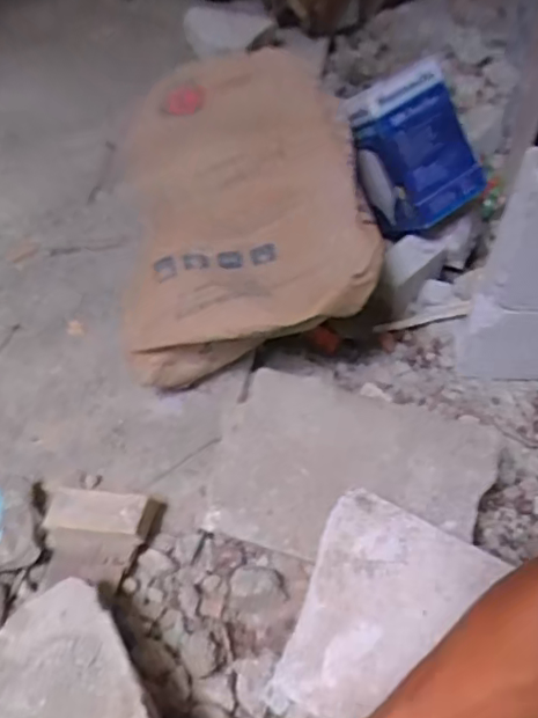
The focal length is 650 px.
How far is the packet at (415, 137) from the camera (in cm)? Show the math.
Endpoints: (380, 81), (439, 224)
Physical size ≈ 25.3 cm
Size in the image = √((439 - 380)² + (224 - 81)²) = 155 px
Distance = focal length · physical size / size in the image = 650 · 25.3 / 155 = 106.1 cm
